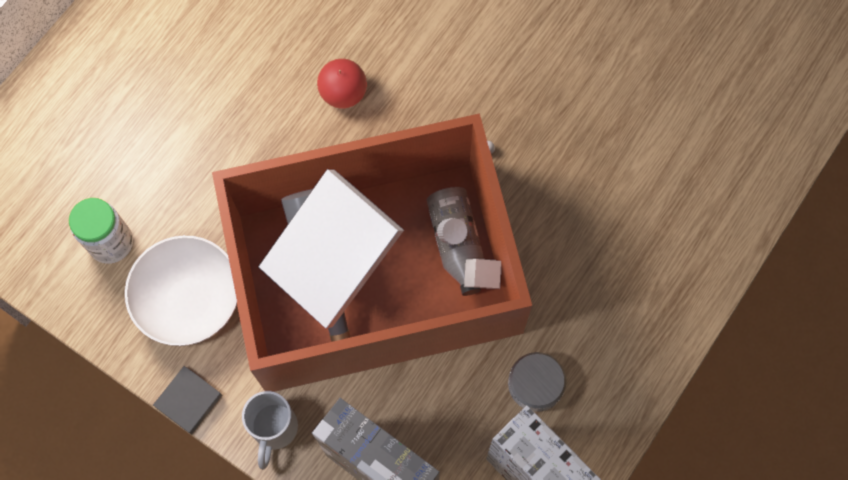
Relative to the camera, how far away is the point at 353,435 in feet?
5.084

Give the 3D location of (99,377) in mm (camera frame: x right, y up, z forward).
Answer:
(-686, -291, 2512)

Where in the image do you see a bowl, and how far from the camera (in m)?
(181, 291), 1.837 m

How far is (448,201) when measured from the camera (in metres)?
1.814

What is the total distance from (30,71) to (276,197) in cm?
48.7

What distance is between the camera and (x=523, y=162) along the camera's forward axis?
1904 mm

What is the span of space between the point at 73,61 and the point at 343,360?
709 millimetres

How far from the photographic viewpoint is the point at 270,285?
184.0 centimetres

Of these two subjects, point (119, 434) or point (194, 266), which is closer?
point (194, 266)

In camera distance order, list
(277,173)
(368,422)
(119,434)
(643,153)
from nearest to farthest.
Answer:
(368,422)
(277,173)
(643,153)
(119,434)

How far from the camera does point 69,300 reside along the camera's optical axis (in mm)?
1838

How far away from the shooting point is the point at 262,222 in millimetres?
1872

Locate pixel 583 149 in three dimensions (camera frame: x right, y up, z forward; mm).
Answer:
(257, 146, 1911)

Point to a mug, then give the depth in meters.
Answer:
(269, 422), 1.774 meters

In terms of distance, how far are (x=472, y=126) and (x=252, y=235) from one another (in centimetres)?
39.4

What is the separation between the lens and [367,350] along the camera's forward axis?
167.9cm

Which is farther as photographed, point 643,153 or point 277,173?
point 643,153

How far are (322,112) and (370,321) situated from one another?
360 millimetres

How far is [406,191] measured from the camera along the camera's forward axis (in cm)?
188.7
